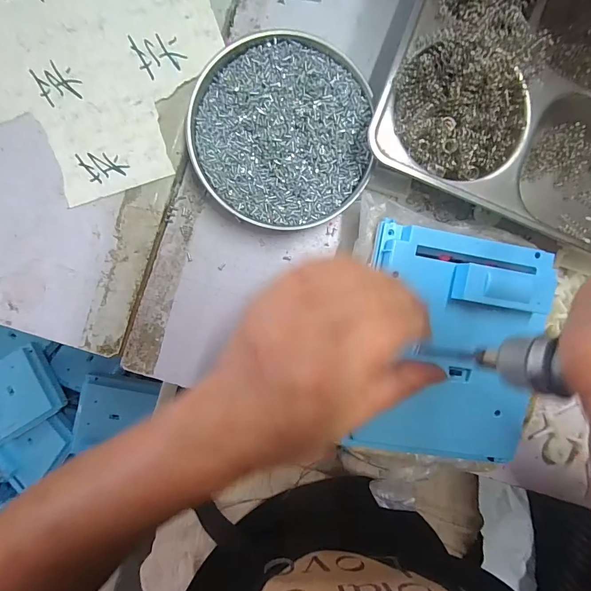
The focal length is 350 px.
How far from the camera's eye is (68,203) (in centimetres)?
26.2

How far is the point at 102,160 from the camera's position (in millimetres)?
260

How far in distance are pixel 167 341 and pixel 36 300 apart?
9.9 centimetres

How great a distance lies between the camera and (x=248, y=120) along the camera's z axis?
10.41 inches

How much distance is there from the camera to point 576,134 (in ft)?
0.910

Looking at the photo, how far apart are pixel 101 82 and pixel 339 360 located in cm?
26.8

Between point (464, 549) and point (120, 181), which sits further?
point (464, 549)

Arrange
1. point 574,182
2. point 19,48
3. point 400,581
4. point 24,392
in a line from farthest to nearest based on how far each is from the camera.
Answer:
1. point 24,392
2. point 574,182
3. point 19,48
4. point 400,581

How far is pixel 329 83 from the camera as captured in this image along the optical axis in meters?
0.262

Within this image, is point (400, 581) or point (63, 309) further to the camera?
point (63, 309)

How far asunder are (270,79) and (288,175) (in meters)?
0.068

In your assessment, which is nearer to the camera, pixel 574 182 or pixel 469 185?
pixel 469 185

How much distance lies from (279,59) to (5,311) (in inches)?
10.84

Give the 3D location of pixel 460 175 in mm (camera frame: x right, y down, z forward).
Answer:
(120, -87, 257)

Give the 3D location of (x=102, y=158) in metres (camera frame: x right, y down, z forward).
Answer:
(-0.142, -0.101, 0.259)

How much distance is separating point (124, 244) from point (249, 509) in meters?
0.282

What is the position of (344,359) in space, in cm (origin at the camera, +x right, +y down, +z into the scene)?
(2.0, 2.6, 14.2)

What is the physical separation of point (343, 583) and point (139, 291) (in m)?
0.232

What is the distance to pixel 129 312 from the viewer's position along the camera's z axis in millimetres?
270

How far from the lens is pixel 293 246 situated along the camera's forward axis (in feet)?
0.937

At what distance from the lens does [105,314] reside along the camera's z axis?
0.880 feet

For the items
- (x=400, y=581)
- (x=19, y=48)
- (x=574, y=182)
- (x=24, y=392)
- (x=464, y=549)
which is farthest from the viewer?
(x=24, y=392)

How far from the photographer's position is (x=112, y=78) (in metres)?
0.258
